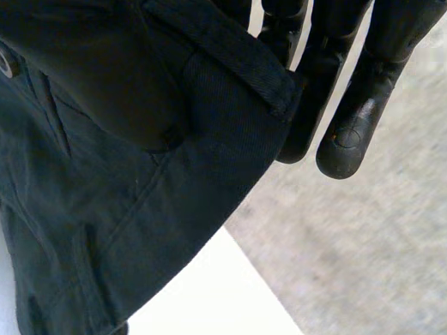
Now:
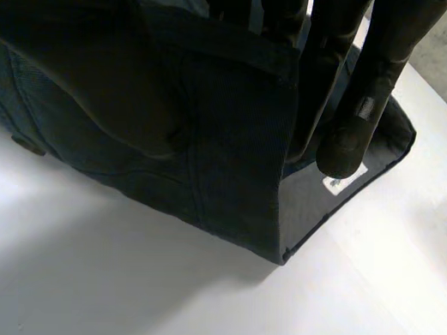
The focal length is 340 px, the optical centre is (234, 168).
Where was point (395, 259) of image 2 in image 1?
out of view
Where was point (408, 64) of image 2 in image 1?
[221, 229]
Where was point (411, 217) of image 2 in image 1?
out of view
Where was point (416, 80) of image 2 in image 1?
[224, 245]
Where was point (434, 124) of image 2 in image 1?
[223, 294]
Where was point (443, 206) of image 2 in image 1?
out of view
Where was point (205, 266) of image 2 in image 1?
out of view
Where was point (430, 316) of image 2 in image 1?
out of view
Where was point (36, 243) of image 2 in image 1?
out of view
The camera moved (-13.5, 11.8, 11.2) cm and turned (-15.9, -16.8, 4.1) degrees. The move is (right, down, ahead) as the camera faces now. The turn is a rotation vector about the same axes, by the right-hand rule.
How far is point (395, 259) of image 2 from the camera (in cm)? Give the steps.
Match in image 1: out of view, so can't triangulate
Estimated depth ~ 27.0 cm
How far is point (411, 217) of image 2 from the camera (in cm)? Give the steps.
Match in image 1: out of view, so can't triangulate
Estimated depth ~ 32.1 cm
